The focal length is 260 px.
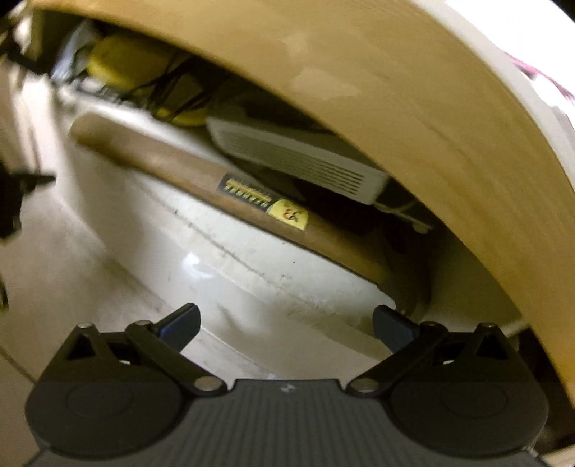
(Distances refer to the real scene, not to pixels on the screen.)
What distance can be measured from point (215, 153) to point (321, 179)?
9.1cm

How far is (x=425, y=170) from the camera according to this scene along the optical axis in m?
0.070

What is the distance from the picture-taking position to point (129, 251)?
213 mm

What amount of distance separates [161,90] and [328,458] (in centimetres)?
23.9

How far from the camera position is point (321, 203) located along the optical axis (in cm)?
20.2

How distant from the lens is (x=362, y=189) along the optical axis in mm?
171

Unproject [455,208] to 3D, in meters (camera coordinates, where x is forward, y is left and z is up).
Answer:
(0.073, -0.054, 0.010)

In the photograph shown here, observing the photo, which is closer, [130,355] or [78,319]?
[130,355]

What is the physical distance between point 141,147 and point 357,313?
0.636 ft

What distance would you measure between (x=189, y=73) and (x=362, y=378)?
8.98 inches

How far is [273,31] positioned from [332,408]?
0.098m

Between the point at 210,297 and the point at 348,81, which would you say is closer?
the point at 348,81

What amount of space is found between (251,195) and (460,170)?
0.424 feet

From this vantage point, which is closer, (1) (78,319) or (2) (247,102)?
(2) (247,102)

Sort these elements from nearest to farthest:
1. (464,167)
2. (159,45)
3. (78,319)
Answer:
(464,167), (159,45), (78,319)

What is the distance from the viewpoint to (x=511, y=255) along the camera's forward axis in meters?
0.070

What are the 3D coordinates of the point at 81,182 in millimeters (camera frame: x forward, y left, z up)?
(182, 180, 52)

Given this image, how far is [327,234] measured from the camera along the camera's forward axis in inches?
7.27

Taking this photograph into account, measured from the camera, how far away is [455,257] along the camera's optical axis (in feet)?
0.621

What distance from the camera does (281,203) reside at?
17.7 cm

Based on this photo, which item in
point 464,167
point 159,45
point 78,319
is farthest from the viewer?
point 78,319

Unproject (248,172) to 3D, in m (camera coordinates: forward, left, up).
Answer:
(0.212, 0.029, 0.056)

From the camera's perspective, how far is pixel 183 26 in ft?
0.223
